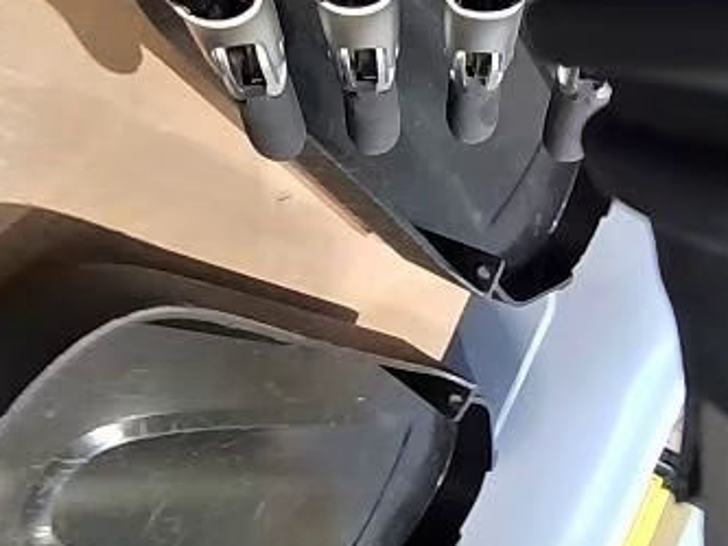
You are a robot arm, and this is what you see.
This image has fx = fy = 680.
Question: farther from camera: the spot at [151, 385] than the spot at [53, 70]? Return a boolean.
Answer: true

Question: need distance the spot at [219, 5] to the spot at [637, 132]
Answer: It comes to 9.6 centimeters.

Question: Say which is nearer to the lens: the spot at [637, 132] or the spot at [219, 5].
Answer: That would be the spot at [637, 132].

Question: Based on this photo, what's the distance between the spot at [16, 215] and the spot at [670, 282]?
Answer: Straight line: 16.0 centimeters.

